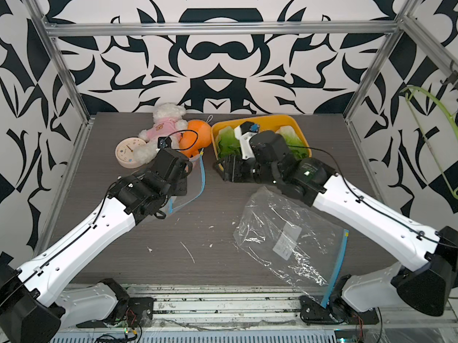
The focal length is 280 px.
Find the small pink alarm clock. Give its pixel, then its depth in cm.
(125, 156), 105.1 cm
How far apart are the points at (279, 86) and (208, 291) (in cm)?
83.2
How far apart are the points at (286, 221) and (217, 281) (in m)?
0.288
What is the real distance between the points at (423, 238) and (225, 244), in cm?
55.3
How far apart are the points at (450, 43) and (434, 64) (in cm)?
6.5
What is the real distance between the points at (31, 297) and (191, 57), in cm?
89.3
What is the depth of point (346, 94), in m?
1.199
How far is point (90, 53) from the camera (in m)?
1.040
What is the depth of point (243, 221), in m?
0.887
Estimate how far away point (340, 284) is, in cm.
68.0
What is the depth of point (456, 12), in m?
0.756
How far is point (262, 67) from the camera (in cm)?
110.0
